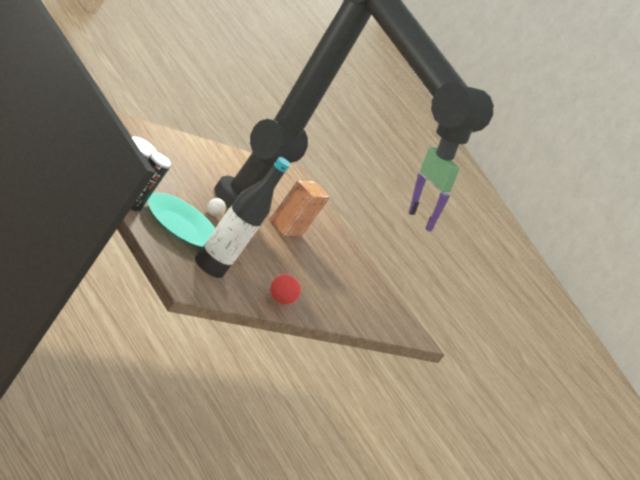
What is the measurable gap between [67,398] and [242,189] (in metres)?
0.702

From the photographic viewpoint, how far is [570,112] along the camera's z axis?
24.335 ft

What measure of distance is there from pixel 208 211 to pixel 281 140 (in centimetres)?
24.0

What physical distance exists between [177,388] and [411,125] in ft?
11.800

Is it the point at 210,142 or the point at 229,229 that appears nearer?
the point at 229,229

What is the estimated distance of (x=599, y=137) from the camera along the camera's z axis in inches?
283.70

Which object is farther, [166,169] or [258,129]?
[258,129]

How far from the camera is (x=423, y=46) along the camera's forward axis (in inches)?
137.55

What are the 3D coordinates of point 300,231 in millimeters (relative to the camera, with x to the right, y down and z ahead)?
(-48, -21, 3912)

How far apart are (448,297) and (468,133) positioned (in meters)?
2.728

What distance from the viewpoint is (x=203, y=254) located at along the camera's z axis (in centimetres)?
344.3

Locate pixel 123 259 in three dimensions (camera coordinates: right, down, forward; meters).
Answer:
(-0.590, 0.059, 4.748)

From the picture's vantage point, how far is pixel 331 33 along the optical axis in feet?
12.038

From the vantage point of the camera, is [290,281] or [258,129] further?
[258,129]

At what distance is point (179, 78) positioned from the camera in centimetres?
628.4

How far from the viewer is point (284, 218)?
3871mm

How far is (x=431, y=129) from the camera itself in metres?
7.841
